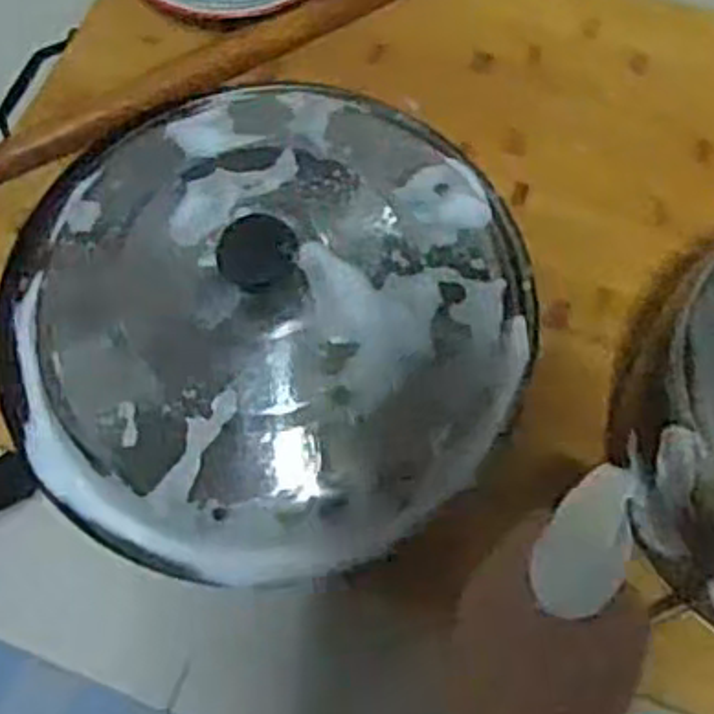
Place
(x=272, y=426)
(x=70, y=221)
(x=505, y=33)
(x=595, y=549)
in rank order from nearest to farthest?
(x=595, y=549)
(x=272, y=426)
(x=70, y=221)
(x=505, y=33)

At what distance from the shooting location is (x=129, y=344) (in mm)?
574

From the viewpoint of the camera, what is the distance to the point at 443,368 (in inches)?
22.63

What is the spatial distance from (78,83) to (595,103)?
1.231ft

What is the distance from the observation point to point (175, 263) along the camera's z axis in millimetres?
574

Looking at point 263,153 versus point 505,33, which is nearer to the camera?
point 263,153

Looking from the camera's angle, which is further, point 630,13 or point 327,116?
point 630,13

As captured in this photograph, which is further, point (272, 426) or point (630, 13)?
point (630, 13)

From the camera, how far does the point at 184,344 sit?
1.845 ft

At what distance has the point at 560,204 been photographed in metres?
0.733

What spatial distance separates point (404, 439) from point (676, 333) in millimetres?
153

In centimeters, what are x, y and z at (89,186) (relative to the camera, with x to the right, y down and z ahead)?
(-16.5, -10.5, 64.3)

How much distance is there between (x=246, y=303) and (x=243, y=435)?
0.223 feet

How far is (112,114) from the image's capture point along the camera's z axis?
0.732 meters

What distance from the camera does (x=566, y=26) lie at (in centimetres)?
77.5

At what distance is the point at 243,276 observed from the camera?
0.564 meters

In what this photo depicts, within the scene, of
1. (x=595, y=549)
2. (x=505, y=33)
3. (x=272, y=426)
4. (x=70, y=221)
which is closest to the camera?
(x=595, y=549)

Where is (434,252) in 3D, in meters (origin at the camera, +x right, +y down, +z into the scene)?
(0.042, -0.059, 0.584)

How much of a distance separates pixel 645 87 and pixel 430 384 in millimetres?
327

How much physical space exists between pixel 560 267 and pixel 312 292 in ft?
0.747

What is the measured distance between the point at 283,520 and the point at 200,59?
358 mm

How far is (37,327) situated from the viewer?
61.4cm

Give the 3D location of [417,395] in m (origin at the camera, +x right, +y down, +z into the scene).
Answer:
(0.032, 0.019, 0.572)
